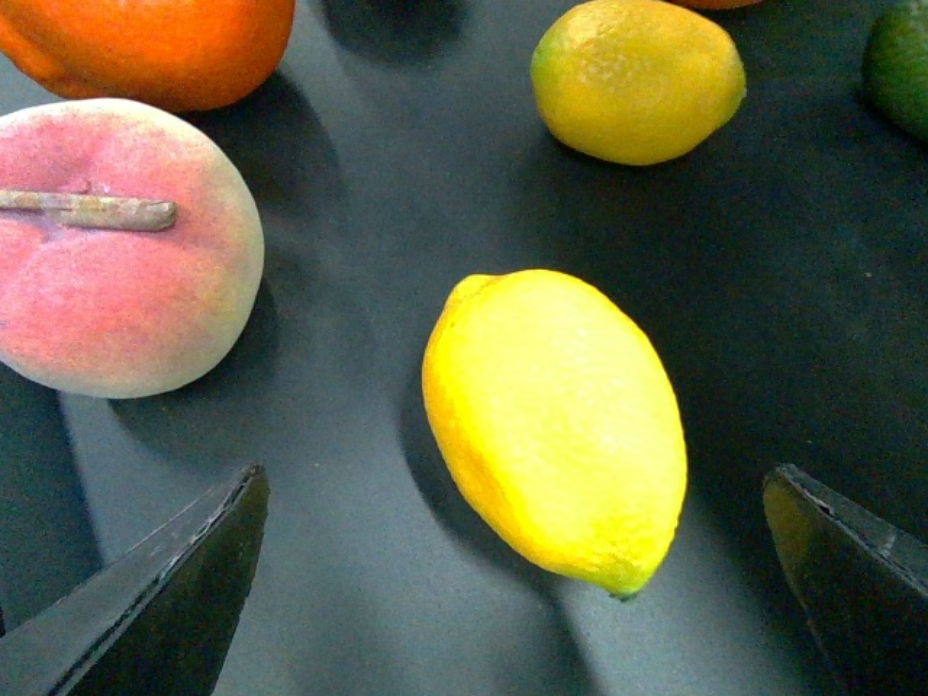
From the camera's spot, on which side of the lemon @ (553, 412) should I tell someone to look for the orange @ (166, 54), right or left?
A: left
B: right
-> A
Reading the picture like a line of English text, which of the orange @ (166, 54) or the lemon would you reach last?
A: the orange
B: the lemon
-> B
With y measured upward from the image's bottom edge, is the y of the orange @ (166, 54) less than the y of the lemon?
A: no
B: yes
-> A
